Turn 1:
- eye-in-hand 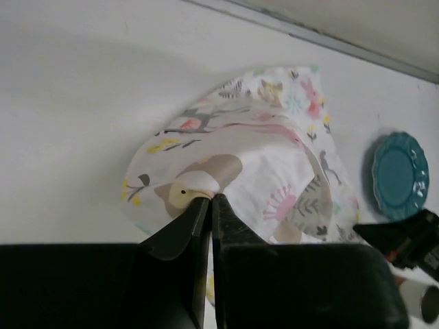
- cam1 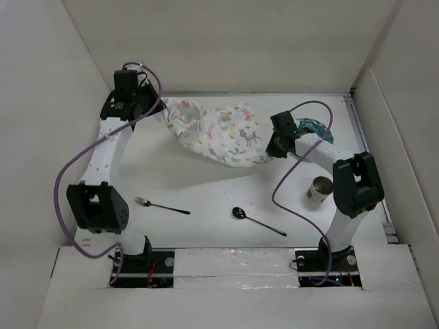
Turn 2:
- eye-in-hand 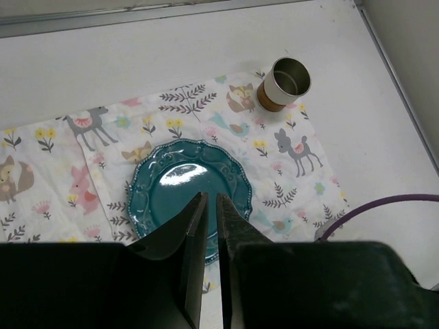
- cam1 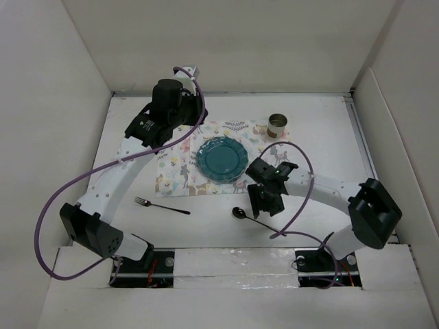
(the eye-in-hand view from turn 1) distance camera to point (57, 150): 32.9 cm
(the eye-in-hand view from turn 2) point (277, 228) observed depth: 48.3 cm
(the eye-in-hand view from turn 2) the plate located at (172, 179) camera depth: 44.5 cm
